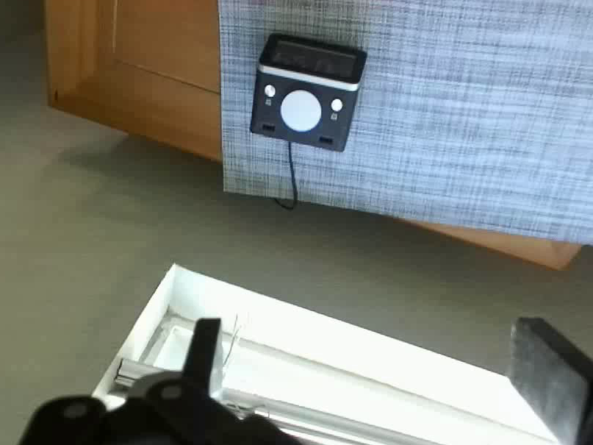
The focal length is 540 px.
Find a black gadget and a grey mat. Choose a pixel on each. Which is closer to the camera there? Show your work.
Black gadget: pixel (308, 95), depth ≈ 51.0 cm
Grey mat: pixel (469, 132), depth ≈ 56.2 cm
Compare the depths: 51.0 < 56.2
Closer: black gadget
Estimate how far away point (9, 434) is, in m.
0.43
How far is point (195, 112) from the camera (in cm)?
62.2
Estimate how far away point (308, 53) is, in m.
0.52
